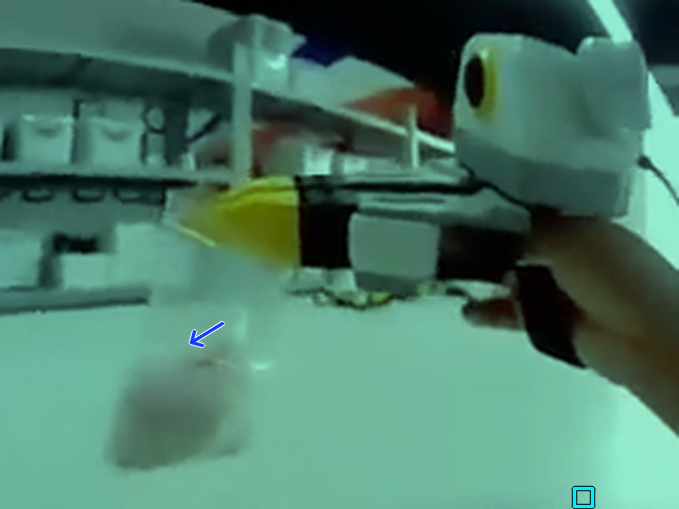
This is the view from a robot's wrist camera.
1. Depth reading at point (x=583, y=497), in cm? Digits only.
29.8
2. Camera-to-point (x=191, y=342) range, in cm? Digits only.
20.4
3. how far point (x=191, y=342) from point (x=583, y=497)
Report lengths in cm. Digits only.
26.7
